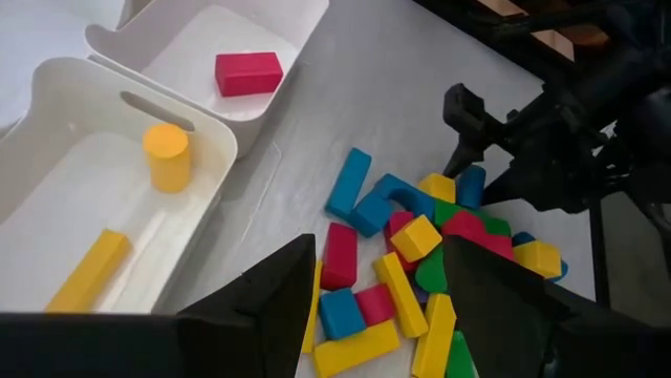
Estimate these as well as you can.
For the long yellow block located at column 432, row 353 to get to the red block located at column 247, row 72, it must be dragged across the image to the left.
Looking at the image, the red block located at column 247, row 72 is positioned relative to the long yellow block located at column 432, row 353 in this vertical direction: up.
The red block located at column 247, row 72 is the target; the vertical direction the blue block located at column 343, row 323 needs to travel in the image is up.
